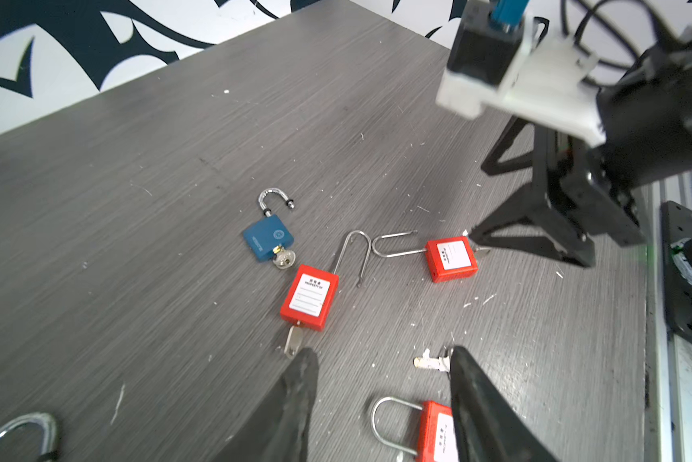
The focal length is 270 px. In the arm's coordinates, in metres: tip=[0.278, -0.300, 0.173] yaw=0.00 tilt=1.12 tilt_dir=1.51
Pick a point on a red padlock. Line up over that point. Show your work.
Red padlock: at (449, 253)
Spot straight below the gripper: (355, 401)
Error right in the picture: about 0.093 m
Error up in the picture: about 0.120 m
Picture right, in the arm's axes = (cos(yaw), sin(yaw)) = (cos(0.00), sin(0.00)) = (1.000, 0.000)
Picture up, in the arm's axes = (-sin(yaw), cos(yaw)) = (0.000, 1.000)
Move = error right * picture right + error up * picture up = 0.093 * (1.000, 0.000) + 0.120 * (0.000, 1.000) = (0.093, 0.120) m
Target = tip + move = (0.278, -0.300) + (0.093, 0.120) = (0.371, -0.180) m
Distance to move = sqrt(0.093^2 + 0.120^2) = 0.152 m
Lined up before the move (within 0.02 m)? 0.152 >= 0.02, so no
